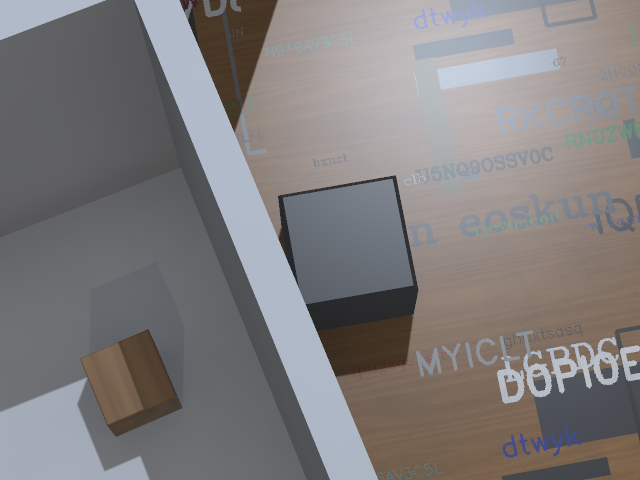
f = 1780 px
Euclidean pixel column 577, row 4–the cube @ column 350, row 252: 5.7 inches
pixel column 15, row 284 z distance from camera: 25.6 inches
depth reading for the cube @ column 350, row 252: 24.1 inches
depth of pixel column 583, row 139: 26.2 inches
pixel column 577, row 4 observed depth: 26.8 inches
